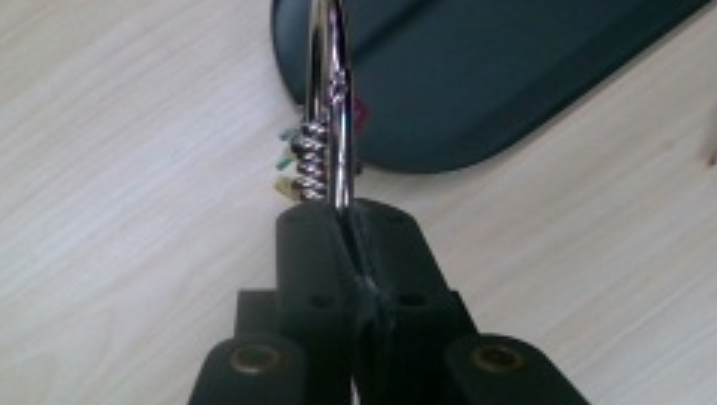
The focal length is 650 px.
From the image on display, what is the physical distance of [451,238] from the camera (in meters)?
0.356

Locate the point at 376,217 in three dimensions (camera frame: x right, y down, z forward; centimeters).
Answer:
(0.3, 0.3, 11.2)

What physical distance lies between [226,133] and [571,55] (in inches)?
7.39

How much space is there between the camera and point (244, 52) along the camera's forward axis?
1.141 feet

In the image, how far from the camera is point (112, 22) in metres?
0.342

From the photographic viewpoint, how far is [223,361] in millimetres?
71

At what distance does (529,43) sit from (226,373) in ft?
1.068

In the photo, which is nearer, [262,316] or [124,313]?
[262,316]

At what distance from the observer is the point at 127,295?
13.42 inches

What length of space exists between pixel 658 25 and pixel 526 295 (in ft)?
0.517

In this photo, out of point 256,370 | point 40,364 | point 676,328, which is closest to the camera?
point 256,370

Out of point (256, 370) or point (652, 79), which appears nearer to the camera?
point (256, 370)

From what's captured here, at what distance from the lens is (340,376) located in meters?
0.081

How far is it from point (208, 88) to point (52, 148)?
0.092 metres

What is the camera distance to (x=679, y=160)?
0.366m

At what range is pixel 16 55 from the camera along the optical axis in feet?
1.108

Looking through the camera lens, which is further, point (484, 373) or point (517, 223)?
point (517, 223)

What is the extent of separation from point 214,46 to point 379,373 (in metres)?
0.296

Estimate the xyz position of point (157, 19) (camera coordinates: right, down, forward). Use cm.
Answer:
(-10.9, -9.9, 34.4)

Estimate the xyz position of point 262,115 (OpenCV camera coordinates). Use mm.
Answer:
(-52, -47, 348)

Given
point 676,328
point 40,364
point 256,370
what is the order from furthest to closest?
point 676,328 > point 40,364 > point 256,370

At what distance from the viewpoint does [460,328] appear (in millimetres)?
83

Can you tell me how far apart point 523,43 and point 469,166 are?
7.2cm
